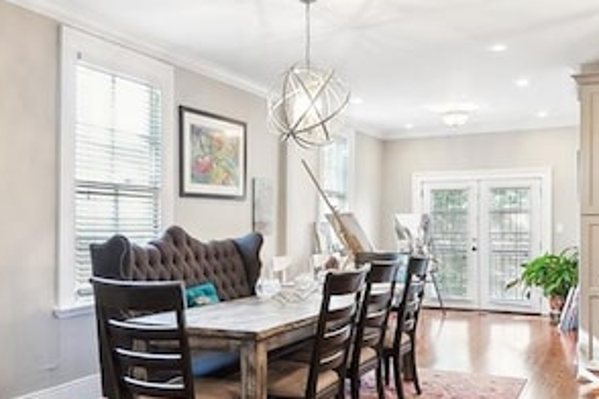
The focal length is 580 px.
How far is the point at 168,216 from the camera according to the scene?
4.78 meters

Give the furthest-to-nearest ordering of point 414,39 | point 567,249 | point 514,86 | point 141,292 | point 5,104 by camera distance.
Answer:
1. point 567,249
2. point 514,86
3. point 414,39
4. point 5,104
5. point 141,292

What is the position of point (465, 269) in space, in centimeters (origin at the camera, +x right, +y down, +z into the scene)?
(249, 106, 841)

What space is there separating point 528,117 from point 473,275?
7.84ft

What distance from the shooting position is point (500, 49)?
477cm

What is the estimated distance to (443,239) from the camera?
339 inches

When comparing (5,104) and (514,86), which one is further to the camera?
(514,86)

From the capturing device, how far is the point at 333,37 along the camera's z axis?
15.0 feet

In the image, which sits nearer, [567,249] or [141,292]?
[141,292]

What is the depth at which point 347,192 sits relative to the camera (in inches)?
315

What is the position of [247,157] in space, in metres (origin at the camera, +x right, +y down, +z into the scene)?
(-0.49, -0.40, 5.80)

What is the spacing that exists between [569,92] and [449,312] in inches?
136

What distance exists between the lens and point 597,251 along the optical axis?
15.3ft

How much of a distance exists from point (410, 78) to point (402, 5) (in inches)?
77.0

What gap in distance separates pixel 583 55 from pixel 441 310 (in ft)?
14.5

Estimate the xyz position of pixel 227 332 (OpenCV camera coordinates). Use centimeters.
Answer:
(-31, 60, 255)

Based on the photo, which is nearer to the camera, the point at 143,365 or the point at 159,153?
the point at 143,365

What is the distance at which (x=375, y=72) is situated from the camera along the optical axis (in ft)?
18.3

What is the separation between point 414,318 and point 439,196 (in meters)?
4.78

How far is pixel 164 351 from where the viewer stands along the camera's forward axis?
2649mm

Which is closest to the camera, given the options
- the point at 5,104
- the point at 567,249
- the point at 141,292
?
the point at 141,292

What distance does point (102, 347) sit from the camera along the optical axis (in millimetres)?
2956

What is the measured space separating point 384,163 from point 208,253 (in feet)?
17.1
